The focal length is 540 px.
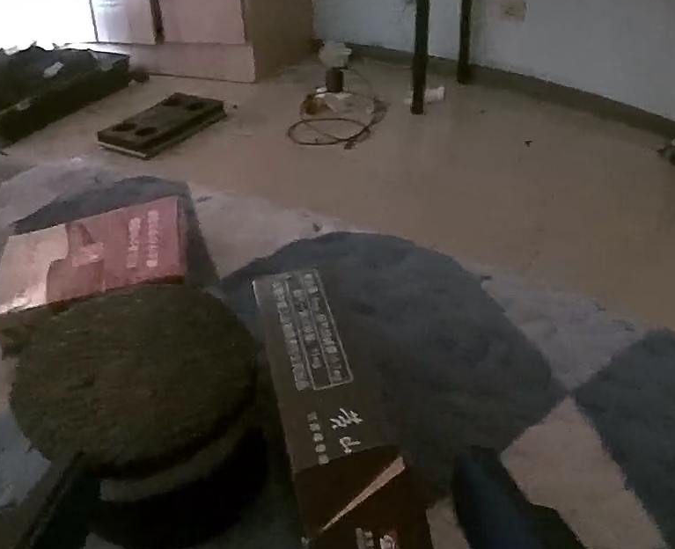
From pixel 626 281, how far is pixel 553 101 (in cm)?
92.8

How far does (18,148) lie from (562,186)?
5.254 ft

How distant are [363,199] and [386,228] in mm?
119

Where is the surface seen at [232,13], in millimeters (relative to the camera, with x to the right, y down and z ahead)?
(-323, -874, 1673)

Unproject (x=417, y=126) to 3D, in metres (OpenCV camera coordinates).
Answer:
(0.237, -0.429, 1.555)

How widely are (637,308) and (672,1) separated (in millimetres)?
1119

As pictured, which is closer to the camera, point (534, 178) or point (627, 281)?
point (627, 281)

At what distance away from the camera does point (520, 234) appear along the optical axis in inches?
46.41

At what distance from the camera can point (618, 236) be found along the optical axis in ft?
3.921

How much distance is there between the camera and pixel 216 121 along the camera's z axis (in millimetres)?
1575

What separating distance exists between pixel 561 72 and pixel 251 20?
107.3 cm

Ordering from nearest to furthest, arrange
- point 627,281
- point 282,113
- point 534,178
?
point 627,281 < point 534,178 < point 282,113

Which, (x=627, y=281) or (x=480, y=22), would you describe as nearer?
(x=627, y=281)

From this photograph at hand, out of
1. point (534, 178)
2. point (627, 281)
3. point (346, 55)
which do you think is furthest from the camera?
point (346, 55)

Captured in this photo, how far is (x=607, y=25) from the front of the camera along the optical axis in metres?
1.550

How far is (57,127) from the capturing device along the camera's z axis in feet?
5.313

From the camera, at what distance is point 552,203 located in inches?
50.30

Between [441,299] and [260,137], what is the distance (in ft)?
4.322

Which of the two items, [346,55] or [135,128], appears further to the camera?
[346,55]

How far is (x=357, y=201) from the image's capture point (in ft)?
4.122

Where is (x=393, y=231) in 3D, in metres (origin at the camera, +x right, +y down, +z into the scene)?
(0.120, -0.091, 1.168)

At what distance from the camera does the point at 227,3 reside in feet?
5.434

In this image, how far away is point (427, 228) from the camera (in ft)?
3.880
